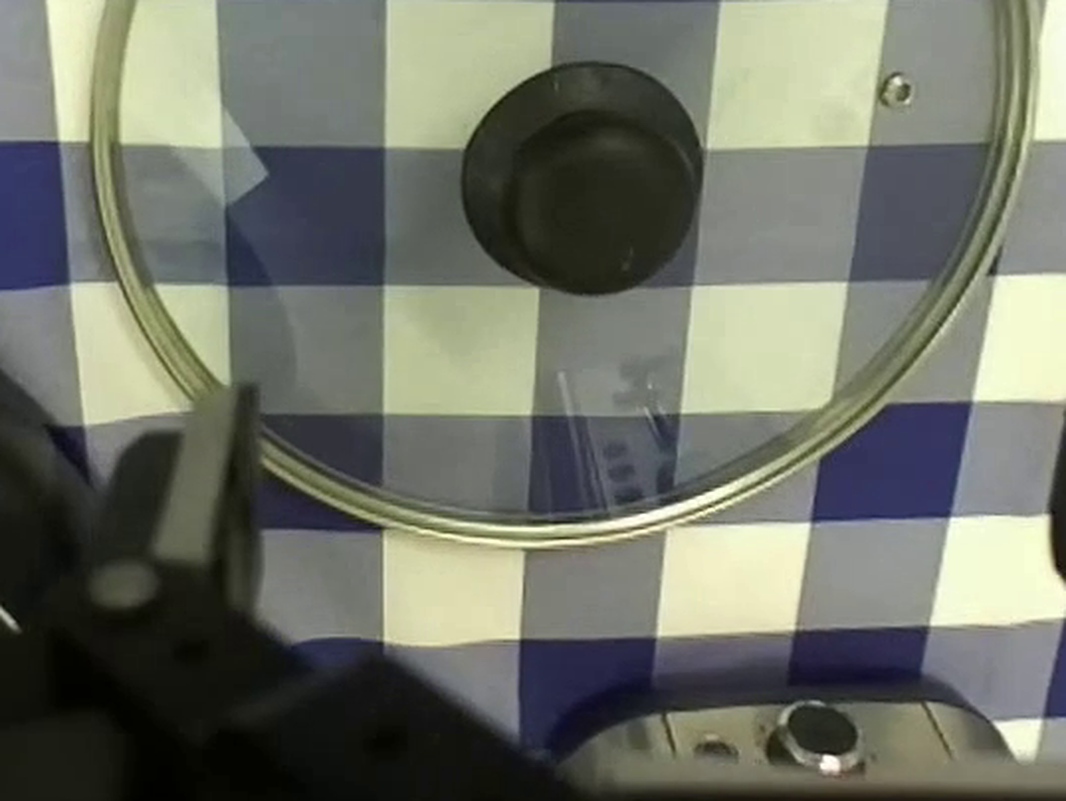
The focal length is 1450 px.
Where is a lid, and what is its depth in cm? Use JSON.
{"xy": [565, 98], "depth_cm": 34.6}
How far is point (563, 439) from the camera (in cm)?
42.7
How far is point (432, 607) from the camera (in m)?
0.448
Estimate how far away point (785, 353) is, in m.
0.419
